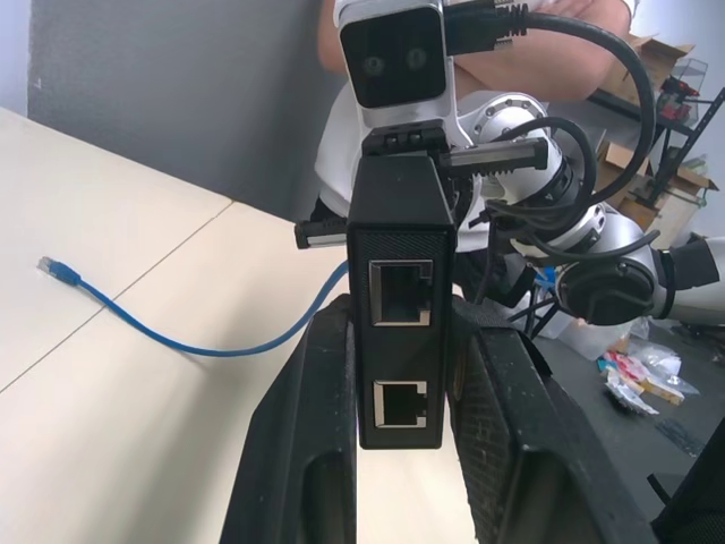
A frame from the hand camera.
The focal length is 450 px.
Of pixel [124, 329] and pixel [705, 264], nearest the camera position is pixel [705, 264].
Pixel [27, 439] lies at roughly 27 cm from the camera.
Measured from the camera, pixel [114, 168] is 63 cm away.
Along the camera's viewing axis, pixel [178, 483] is 28 cm out.
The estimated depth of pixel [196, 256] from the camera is 50 cm.
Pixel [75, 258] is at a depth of 42 cm.
